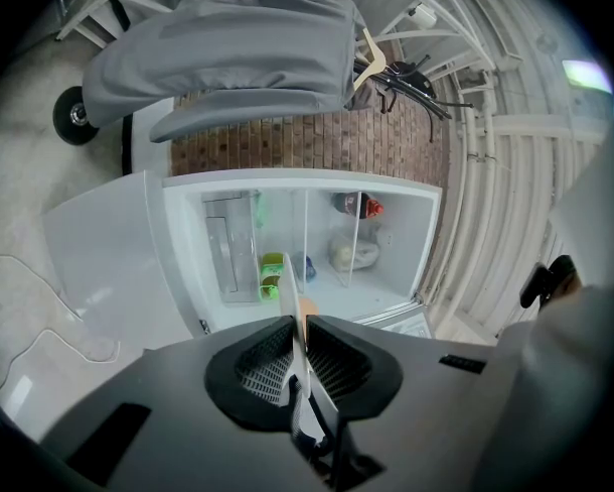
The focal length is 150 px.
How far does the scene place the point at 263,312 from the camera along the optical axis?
0.51m

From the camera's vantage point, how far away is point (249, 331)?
0.08 metres

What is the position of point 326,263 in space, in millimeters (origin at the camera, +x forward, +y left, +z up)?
(852, -111, -100)

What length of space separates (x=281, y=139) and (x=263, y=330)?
0.95m

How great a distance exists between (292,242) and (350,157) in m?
0.66

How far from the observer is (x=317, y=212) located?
794 millimetres

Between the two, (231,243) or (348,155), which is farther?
(348,155)

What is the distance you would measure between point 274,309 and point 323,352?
488mm

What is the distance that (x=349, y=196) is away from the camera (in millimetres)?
592

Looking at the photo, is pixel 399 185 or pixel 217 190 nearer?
pixel 217 190

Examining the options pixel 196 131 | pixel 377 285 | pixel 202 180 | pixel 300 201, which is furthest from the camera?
pixel 300 201

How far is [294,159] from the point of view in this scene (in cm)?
81.1

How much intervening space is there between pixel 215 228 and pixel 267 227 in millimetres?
354

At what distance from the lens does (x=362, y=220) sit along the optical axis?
82.8 cm

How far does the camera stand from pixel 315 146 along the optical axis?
2.643ft

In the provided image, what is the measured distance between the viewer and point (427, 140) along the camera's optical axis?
933 mm

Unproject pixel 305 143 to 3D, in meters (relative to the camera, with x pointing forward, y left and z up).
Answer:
(0.788, 0.005, 0.603)

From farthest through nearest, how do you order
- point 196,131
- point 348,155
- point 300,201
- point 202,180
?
point 348,155
point 300,201
point 196,131
point 202,180

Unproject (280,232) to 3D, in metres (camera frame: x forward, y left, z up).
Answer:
(0.785, 0.140, 0.071)

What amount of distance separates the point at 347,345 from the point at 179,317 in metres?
0.42

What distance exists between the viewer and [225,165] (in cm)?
73.2

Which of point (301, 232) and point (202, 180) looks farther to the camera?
point (301, 232)

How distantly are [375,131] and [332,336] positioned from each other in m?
1.21
